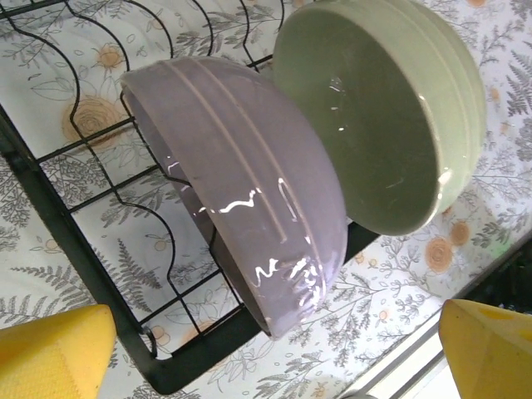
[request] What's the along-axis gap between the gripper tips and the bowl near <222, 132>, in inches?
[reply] 1.5 inches
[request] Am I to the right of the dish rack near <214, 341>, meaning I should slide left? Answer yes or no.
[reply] yes
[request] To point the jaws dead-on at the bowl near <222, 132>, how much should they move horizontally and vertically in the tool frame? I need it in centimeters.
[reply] left: 1.8 centimeters and up: 4.5 centimeters
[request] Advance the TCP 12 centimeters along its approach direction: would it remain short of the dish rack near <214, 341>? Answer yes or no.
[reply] no
